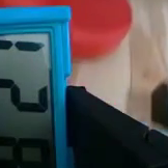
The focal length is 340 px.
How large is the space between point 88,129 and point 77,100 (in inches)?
0.45

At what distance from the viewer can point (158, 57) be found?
34.7cm

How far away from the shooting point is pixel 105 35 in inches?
11.32

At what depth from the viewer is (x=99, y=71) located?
0.951 ft

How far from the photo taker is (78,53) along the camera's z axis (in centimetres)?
27.7

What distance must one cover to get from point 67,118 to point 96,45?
188mm

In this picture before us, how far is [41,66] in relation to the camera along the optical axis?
9.8 centimetres

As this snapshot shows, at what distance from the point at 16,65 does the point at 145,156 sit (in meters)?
0.044

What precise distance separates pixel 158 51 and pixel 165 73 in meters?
0.027

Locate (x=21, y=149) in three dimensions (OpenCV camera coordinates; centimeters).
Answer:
(-1.8, 1.9, 9.7)

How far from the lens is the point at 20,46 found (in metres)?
0.097

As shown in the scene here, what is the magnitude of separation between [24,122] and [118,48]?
0.776ft

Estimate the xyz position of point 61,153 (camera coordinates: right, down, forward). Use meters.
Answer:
(-0.007, 0.020, 0.099)

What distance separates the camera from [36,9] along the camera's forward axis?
0.097 metres

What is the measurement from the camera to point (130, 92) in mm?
293

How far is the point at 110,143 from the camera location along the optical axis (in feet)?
0.259

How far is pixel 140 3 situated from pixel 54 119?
32.7 cm

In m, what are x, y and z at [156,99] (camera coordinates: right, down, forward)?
(0.053, 0.011, 0.292)
